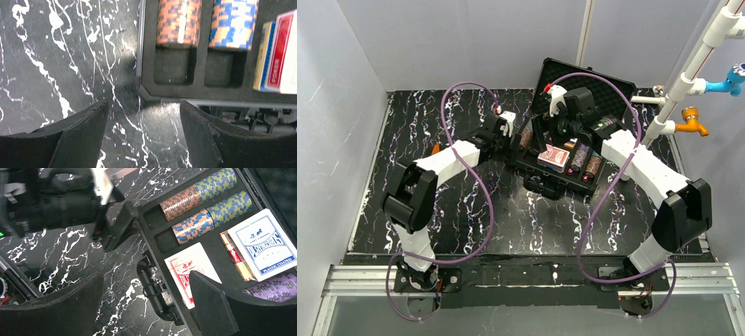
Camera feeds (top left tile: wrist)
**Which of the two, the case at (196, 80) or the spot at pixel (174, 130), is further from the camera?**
Probably the spot at pixel (174, 130).

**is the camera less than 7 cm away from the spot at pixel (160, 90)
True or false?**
False.

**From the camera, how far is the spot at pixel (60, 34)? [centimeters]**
Somewhere near 18.6 cm.

